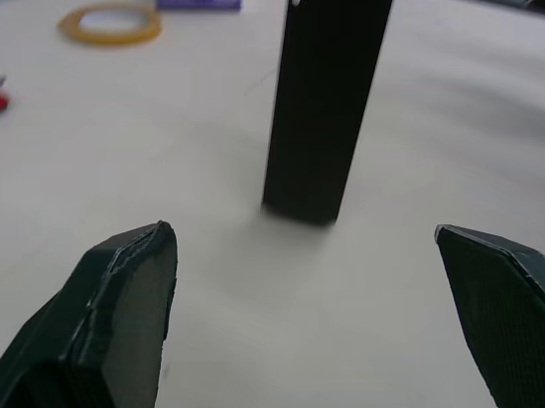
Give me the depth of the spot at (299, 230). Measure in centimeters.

About 26.7 cm.

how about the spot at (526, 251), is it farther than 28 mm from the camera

Yes

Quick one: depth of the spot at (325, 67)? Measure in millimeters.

Around 198 mm.

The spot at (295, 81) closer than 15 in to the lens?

Yes

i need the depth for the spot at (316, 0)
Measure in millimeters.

179 mm or so.

